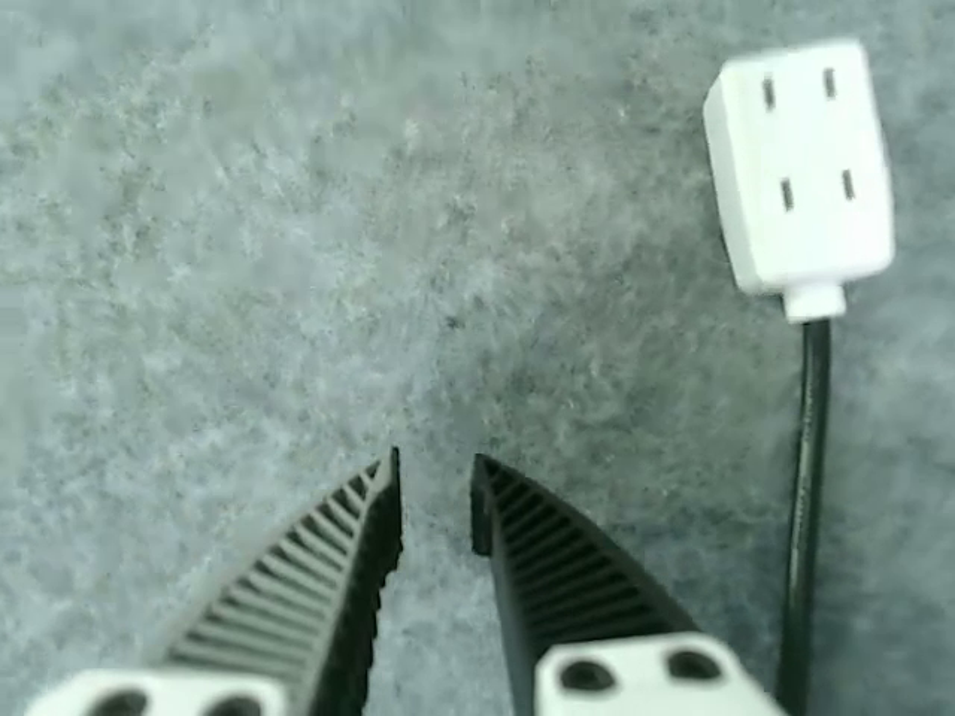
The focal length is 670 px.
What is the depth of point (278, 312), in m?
0.17
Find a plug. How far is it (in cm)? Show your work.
Pixel: (791, 115)
Endpoints: (779, 49), (825, 317)
Size in pixels = sqrt((825 - 779)**2 + (317 - 49)**2) = 272 px
Real size ~ 5.7 cm
Distance = focal length * real size / size in pixels = 670 * 5.7 / 272 = 14.0 cm
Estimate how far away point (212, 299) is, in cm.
17.1
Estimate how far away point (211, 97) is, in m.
0.18
